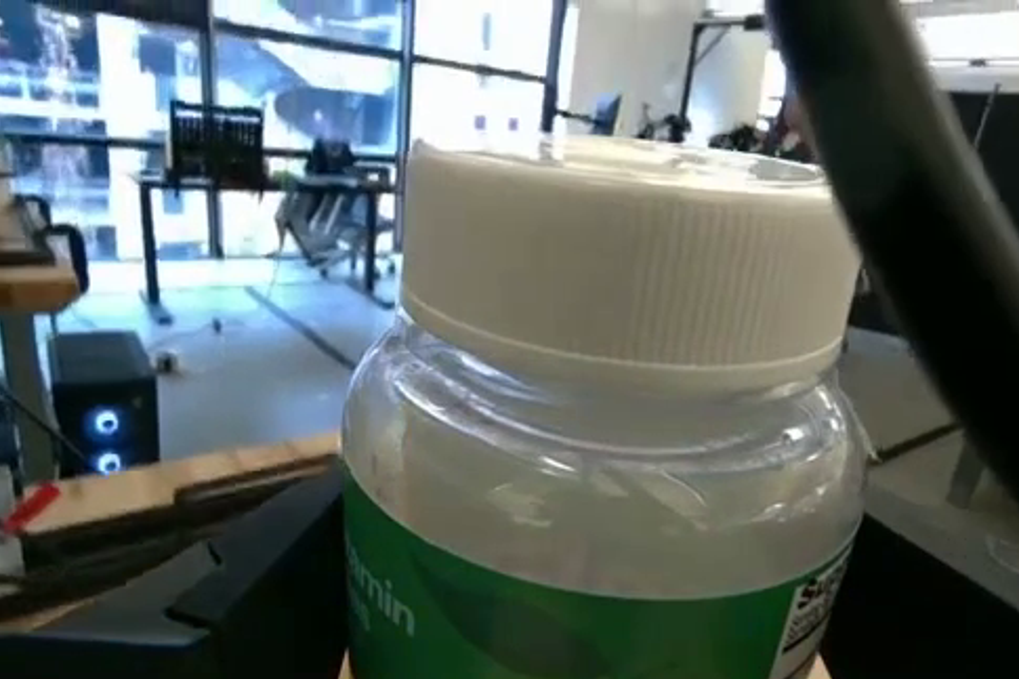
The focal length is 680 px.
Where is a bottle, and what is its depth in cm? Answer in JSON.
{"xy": [606, 450], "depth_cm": 6.0}
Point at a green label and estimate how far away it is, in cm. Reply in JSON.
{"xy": [509, 665], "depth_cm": 6.3}
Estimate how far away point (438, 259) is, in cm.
6.3
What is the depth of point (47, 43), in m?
3.609
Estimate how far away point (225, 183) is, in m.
3.768
